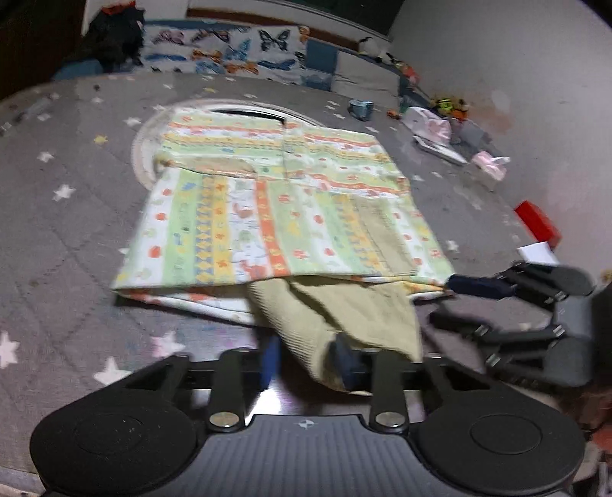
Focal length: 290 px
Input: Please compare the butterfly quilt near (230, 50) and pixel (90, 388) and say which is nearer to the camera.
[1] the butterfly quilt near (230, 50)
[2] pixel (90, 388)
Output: [2] pixel (90, 388)
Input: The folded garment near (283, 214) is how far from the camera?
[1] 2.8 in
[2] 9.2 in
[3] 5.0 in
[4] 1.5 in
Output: [2] 9.2 in
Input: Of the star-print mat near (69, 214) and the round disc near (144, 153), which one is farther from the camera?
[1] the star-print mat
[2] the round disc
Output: [2] the round disc
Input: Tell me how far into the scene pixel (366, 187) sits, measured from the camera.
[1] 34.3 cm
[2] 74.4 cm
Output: [1] 34.3 cm
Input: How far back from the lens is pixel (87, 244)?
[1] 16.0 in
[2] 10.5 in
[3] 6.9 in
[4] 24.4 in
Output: [3] 6.9 in
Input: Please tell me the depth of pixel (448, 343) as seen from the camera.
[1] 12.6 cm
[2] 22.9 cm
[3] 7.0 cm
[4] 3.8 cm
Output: [2] 22.9 cm
